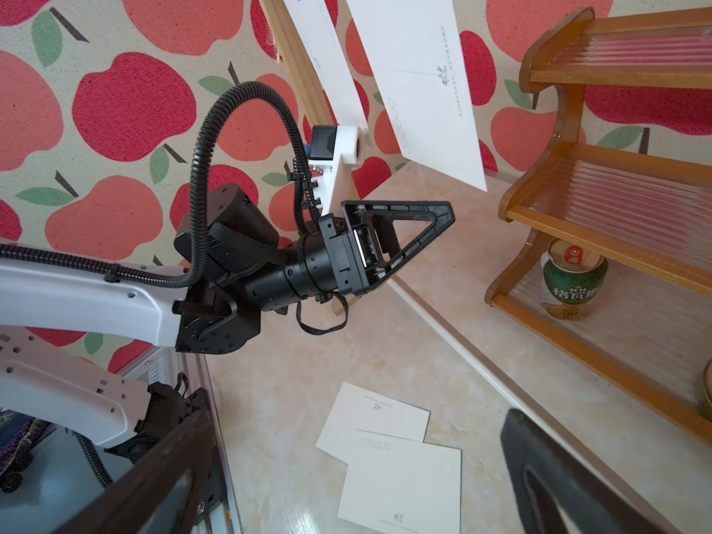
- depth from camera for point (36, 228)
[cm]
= 51.8
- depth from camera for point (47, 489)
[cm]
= 57.1
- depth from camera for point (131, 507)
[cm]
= 6.8
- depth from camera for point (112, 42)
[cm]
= 45.9
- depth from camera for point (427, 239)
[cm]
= 22.0
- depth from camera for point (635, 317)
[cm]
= 39.4
